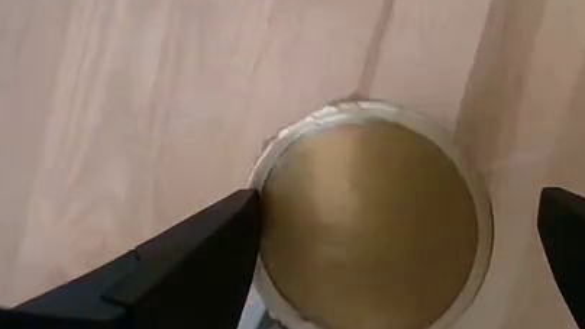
distance camera point 356,190
Use centimeters. No need to be exact. Write numbers in words.

Eleven centimetres

distance camera the tan jar seen at 368,229
Use centimeters. No need to be exact. Write numbers in words.

Eleven centimetres

distance camera point 254,77
Use centimeters. No need to be exact. Write numbers in words.

Twenty-two centimetres

distance camera point 478,326
Use centimeters. No need to be exact. Write numbers in words.

Twenty-two centimetres

distance camera point 327,135
Use centimeters. No need to be exact. Write numbers in words.

Eleven centimetres

